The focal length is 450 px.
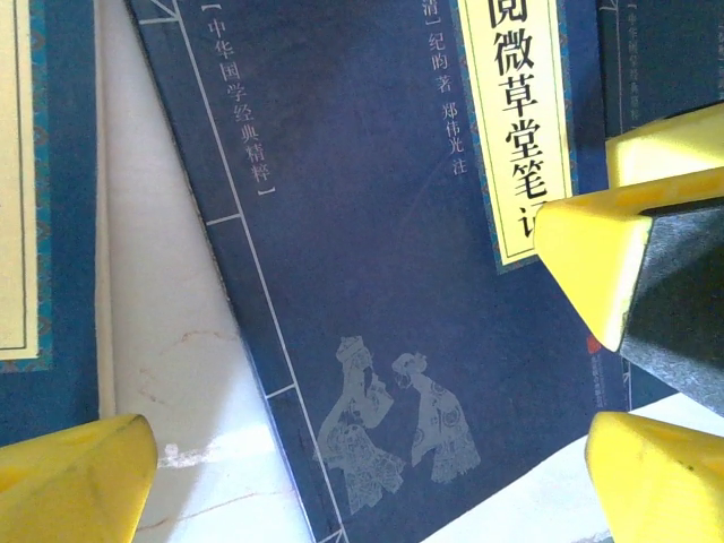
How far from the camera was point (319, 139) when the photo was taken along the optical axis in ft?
0.401

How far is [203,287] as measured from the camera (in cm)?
12.0

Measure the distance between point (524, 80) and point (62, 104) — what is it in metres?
0.125

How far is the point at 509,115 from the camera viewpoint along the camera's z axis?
13.9 centimetres

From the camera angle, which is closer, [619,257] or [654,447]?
[654,447]

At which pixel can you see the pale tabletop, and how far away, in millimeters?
(158, 339), 116 millimeters

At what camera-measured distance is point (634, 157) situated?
6.00 inches

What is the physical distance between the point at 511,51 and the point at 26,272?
14.0 centimetres

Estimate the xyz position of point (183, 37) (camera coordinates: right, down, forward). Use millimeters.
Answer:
(-44, -57, 108)

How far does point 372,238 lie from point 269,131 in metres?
0.041

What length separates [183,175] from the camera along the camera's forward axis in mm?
116

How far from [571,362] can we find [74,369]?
157mm

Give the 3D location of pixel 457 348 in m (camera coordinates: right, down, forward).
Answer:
(0.031, 0.026, 0.146)

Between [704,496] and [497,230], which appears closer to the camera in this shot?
[704,496]

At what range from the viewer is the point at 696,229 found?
8.5 cm

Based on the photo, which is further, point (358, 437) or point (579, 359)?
point (579, 359)

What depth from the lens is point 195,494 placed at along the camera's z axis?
12.2 cm

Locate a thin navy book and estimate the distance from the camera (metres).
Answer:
(372,226), 0.130 metres

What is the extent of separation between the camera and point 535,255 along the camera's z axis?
0.501 feet
